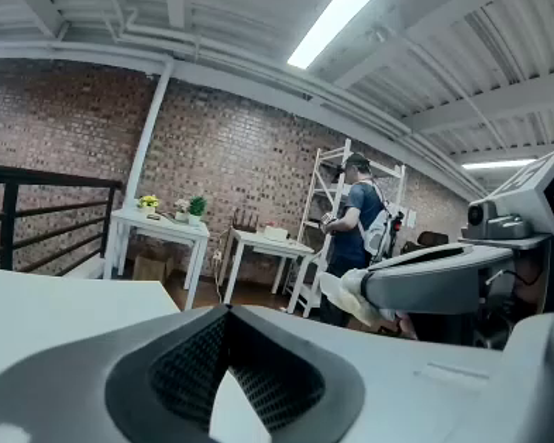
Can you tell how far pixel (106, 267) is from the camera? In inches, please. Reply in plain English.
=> Along the camera's viewing axis, pixel (106, 267) is 53.0 in out.
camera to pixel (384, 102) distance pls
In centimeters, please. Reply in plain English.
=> The z-distance from the camera to pixel (384, 102) is 277.2 cm.
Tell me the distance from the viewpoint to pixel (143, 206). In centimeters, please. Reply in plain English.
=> The estimated depth of pixel (143, 206) from the camera is 162.6 cm.
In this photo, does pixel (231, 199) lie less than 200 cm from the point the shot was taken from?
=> No.
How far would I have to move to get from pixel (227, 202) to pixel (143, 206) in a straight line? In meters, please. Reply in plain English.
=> The distance of pixel (227, 202) from pixel (143, 206) is about 1.013 m.
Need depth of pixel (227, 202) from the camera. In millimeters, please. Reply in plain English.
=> Pixel (227, 202) is at a depth of 2438 mm.
